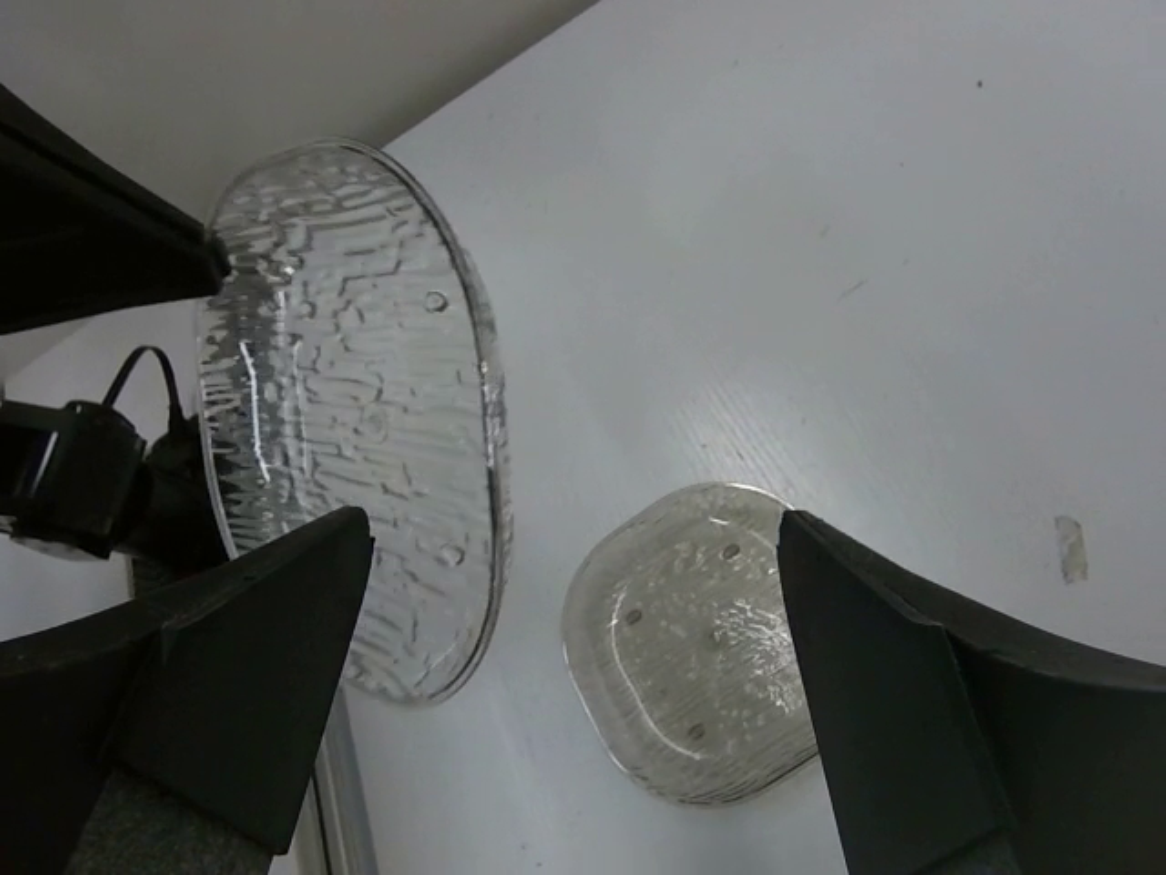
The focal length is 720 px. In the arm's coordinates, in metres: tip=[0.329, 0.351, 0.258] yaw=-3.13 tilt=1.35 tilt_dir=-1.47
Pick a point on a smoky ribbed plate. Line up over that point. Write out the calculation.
Smoky ribbed plate: at (678, 646)
Going straight down, the gripper lands at: (760, 675)
Gap right in the image: about -0.040 m
Gap up in the image: about 0.015 m
Image right, in the arm's axes = (cos(yaw), sin(yaw)) = (cos(-3.13), sin(-3.13)) = (-1.000, -0.012)
Image up, in the arm's axes = (-sin(yaw), cos(yaw)) = (0.012, -1.000)
Move = gap right * image right + gap up * image up = -0.040 * (-1.000, -0.012) + 0.015 * (0.012, -1.000) = (0.040, -0.015) m
Goal = tip + move = (0.329, 0.351) + (0.040, -0.015) = (0.369, 0.336) m
Distance to move = sqrt(0.040^2 + (-0.015)^2) = 0.043 m
Lined up before moving (within 0.02 m)? 0.043 >= 0.02, so no
